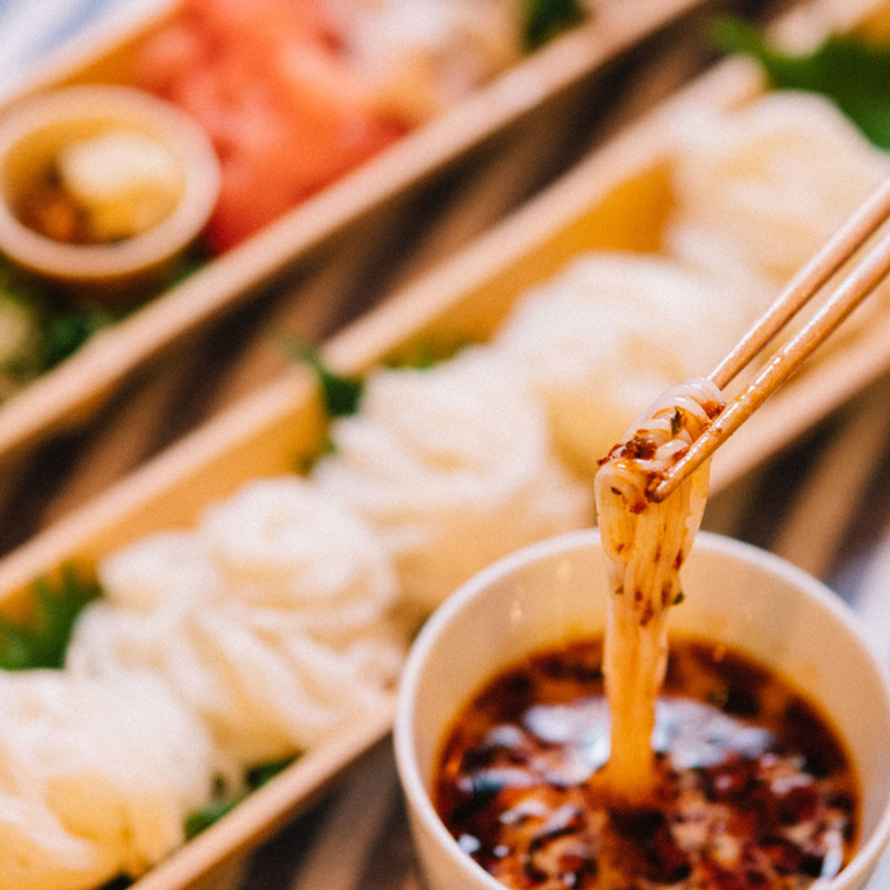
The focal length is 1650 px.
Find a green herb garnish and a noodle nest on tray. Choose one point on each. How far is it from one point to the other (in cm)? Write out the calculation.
Green herb garnish: at (234, 800), depth ≈ 34.7 cm
Noodle nest on tray: at (450, 472), depth ≈ 39.5 cm
Offset across the image ≈ 8.2 cm
Depth offset = 39.5 - 34.7 = 4.8 cm
Distance = √(offset across the image² + depth offset²) = √(8.2² + 4.8²) = 9.5 cm
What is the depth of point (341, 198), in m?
0.467
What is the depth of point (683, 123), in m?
0.473
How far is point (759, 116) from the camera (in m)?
0.472
